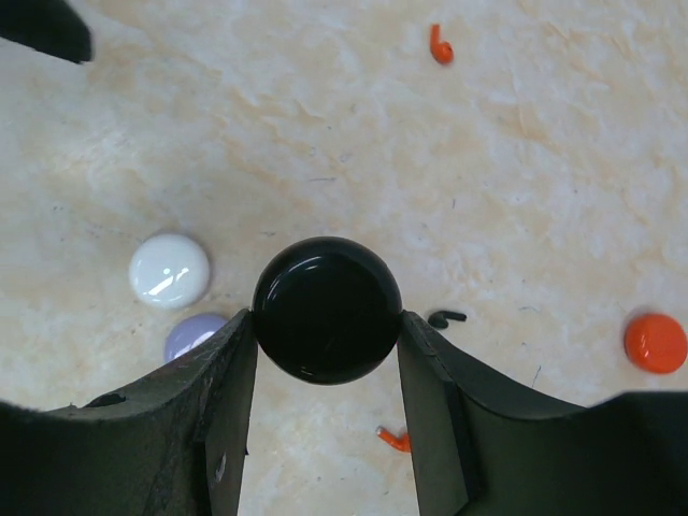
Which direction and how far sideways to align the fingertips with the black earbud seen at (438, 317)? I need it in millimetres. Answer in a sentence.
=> To be in line with the black earbud seen at (438, 317), the fingertips should slide 73mm right.
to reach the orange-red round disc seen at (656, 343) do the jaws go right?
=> yes
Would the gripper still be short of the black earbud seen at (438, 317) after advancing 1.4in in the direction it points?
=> yes
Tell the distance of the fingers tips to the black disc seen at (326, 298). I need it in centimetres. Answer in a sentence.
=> Measured from the fingertips, the black disc seen at (326, 298) is 2.2cm away.
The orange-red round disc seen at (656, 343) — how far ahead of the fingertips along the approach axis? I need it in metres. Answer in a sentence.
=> The along-axis distance from the fingertips to the orange-red round disc seen at (656, 343) works out to 0.082m.
